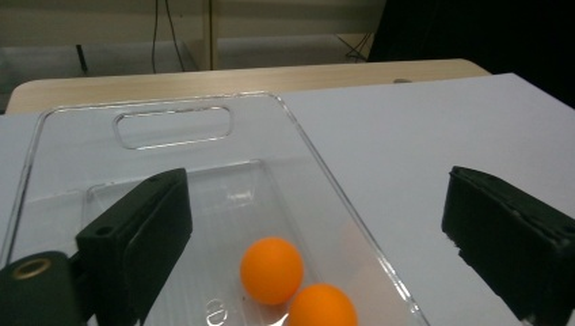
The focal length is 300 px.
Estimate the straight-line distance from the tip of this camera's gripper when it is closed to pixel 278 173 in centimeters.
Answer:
16.8

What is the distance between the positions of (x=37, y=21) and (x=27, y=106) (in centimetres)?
114.7

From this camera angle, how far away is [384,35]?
136.1 cm

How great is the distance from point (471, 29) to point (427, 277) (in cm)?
124.7

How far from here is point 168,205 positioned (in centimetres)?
7.7

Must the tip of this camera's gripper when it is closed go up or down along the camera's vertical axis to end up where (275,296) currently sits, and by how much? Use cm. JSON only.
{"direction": "down", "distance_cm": 7.3}

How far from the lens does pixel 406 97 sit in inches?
17.06

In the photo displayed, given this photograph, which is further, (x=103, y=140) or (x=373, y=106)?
(x=373, y=106)

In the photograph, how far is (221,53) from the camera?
1802 mm

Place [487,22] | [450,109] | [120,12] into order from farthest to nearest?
[120,12]
[487,22]
[450,109]

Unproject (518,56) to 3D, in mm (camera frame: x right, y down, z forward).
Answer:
(779, -359, 984)

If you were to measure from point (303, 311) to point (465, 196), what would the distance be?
11.9cm

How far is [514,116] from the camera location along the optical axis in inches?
17.71

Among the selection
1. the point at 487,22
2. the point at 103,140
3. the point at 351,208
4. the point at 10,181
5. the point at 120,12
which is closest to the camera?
the point at 351,208

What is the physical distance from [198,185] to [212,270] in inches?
3.14

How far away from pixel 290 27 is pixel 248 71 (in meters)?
1.248

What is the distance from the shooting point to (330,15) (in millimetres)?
1593

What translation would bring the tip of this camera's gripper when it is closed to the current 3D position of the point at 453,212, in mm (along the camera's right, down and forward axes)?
(40, 7, -26)

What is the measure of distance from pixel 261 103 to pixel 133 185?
0.419 feet

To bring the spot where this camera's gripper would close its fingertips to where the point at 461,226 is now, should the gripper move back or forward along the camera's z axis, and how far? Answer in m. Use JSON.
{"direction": "back", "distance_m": 0.029}

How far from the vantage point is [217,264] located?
0.699 feet

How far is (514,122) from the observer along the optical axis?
43.6cm

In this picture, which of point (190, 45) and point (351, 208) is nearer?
point (351, 208)

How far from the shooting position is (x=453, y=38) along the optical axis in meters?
1.213

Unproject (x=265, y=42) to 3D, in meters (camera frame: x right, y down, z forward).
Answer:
(-0.155, -0.817, 2.000)

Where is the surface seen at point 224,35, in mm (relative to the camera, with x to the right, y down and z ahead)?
(-315, -629, 1454)

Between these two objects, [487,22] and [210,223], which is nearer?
[210,223]
